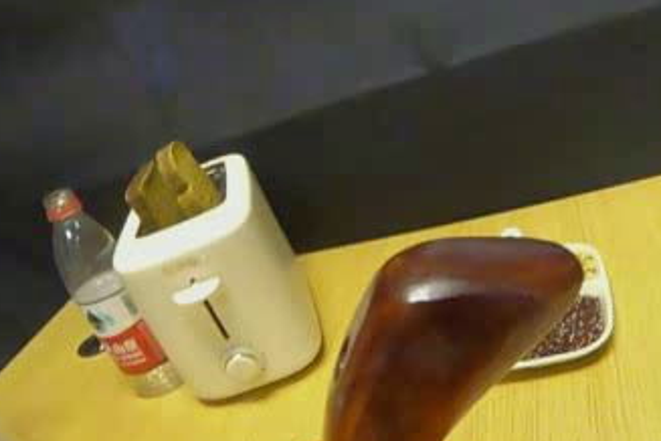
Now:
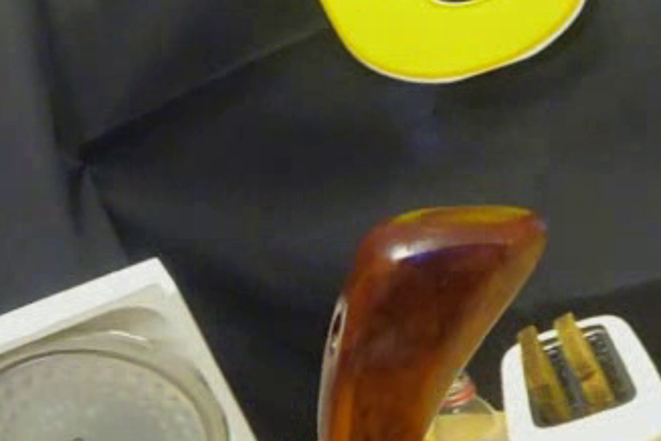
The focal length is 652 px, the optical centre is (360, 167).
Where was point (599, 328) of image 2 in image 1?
[219, 164]
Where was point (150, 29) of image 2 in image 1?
out of view
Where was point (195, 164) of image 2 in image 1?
out of view
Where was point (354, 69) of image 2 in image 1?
out of view
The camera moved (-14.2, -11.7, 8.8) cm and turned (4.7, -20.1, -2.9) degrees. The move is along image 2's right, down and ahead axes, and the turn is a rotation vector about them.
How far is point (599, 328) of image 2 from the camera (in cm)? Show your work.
Match in image 1: (219, 164)
Lens distortion: too large to triangulate
Depth by eye: about 56.0 cm
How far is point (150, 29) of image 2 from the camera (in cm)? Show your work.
Match in image 1: out of view, so can't triangulate
Depth by eye: about 79.7 cm
